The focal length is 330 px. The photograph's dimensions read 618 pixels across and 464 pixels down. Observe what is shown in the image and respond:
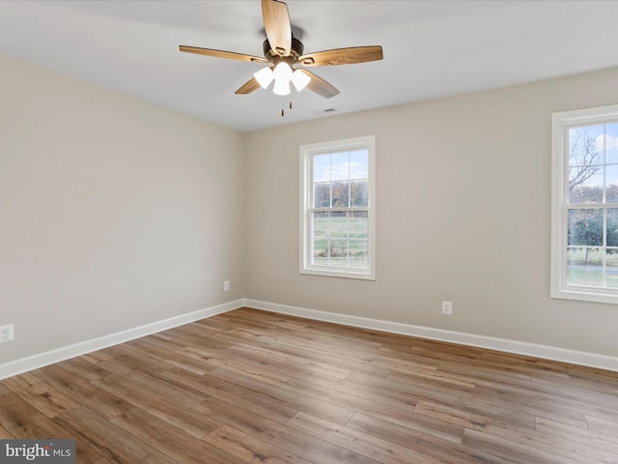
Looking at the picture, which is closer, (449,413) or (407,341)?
(449,413)

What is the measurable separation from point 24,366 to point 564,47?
5.03 meters

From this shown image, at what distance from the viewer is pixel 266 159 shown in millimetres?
4746

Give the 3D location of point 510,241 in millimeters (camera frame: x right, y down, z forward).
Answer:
(1971, 90, 3201)

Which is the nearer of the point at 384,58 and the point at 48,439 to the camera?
the point at 48,439

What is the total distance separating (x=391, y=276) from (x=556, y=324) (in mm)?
1578

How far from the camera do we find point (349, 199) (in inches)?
165

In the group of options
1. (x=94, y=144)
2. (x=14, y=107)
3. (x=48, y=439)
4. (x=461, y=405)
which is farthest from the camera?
(x=94, y=144)

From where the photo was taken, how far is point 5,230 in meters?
2.65

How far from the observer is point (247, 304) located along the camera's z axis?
495 cm

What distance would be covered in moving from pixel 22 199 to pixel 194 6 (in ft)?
7.02

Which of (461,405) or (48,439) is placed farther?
(461,405)

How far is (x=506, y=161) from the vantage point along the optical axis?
10.5 ft

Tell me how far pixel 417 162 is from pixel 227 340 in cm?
285

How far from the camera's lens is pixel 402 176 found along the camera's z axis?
147 inches

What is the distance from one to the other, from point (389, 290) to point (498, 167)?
1.72 m

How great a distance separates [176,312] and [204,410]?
2.06 meters

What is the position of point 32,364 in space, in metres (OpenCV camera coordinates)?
(-2.36, 1.13, 2.79)

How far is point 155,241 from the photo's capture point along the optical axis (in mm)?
3773

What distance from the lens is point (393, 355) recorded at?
3.13 metres

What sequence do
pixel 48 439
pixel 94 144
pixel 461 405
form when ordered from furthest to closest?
pixel 94 144, pixel 461 405, pixel 48 439

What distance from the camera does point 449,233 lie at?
3498 millimetres

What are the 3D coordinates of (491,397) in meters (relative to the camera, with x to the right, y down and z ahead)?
(1.32, 1.19, 2.36)
